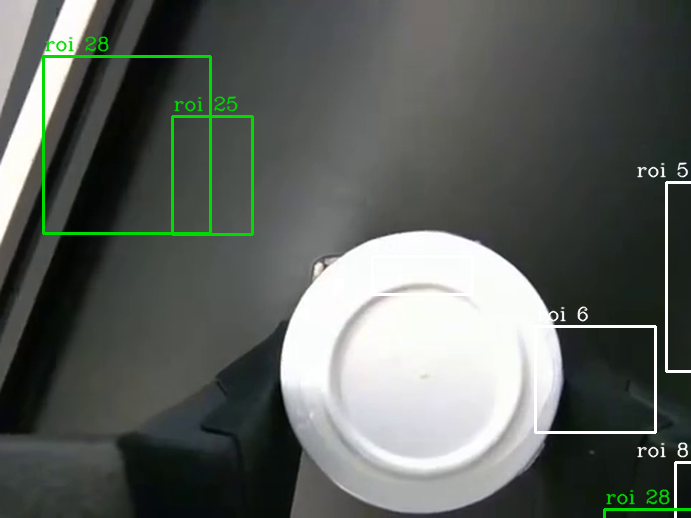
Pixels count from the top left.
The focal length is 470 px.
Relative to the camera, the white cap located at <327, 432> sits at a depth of 7 cm.
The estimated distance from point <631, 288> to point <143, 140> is 20 cm.
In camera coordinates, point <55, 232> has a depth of 17 cm.
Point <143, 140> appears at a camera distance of 19 cm.
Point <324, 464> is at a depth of 7 cm.
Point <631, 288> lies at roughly 18 cm from the camera.
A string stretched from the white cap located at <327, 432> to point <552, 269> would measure 14 cm.
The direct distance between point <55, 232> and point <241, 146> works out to 8 cm.
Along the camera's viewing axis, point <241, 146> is 19 cm out.
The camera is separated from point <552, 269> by 18 cm.
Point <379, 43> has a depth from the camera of 19 cm.
